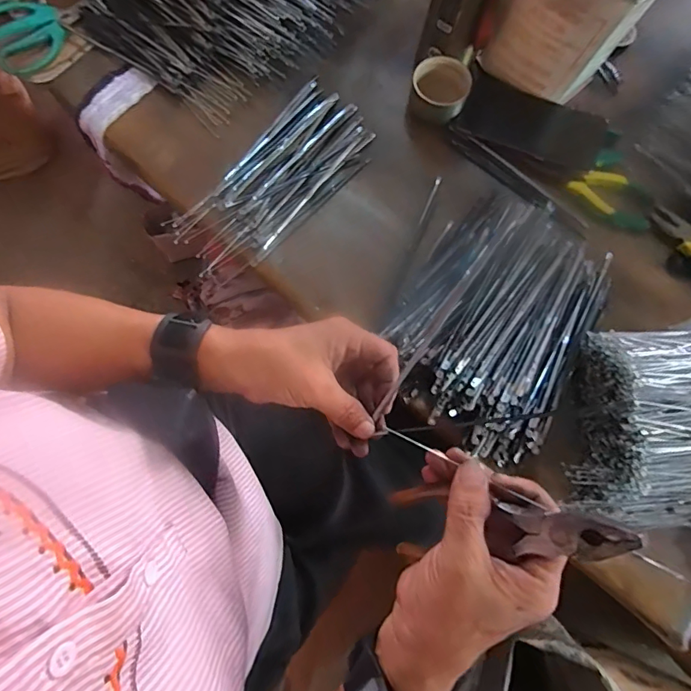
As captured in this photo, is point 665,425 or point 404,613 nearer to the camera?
point 404,613

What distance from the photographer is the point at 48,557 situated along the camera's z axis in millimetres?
201

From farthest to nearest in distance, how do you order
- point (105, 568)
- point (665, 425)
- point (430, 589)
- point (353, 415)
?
point (665, 425), point (353, 415), point (430, 589), point (105, 568)

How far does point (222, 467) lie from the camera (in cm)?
36.5

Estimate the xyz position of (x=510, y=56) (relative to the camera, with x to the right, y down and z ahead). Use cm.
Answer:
(17.9, -31.7, 48.8)

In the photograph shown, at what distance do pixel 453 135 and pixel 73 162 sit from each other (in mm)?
1058

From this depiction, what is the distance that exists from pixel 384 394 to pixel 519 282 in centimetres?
20.4

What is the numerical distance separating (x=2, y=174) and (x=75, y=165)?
7.62 inches

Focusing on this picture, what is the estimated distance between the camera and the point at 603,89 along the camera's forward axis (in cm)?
55.8

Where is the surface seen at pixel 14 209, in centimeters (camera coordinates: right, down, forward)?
(-91.6, -37.7, 117.4)

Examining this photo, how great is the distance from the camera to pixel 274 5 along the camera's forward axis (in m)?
0.48

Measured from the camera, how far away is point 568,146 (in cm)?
53.0

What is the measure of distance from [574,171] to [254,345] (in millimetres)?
431

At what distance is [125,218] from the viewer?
1.15 metres

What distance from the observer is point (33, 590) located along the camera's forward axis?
0.621ft

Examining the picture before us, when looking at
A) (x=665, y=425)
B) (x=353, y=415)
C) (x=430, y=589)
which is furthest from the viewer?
(x=665, y=425)

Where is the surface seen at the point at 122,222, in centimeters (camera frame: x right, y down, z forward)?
(-59.7, -33.0, 116.0)

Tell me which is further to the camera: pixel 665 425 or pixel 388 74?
pixel 388 74

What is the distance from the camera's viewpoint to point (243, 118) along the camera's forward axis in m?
0.52

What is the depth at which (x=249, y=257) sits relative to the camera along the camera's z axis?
0.49 meters

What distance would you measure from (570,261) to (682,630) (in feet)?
1.14

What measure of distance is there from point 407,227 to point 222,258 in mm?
211
